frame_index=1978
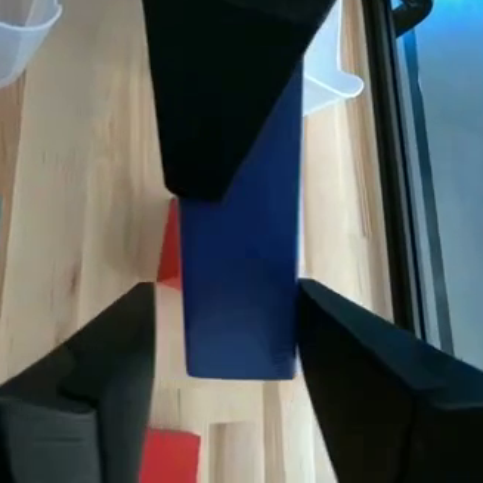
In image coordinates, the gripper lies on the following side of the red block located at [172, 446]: right.
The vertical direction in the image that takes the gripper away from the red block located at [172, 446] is up.
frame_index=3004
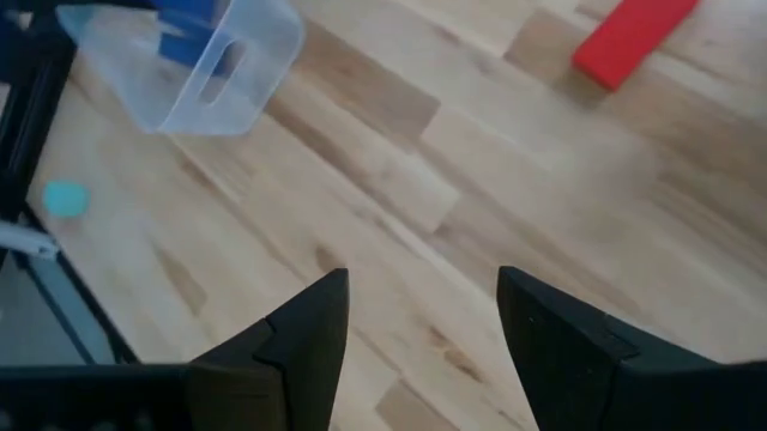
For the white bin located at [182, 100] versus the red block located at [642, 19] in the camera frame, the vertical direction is down.
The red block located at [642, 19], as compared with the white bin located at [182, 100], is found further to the right in the image.
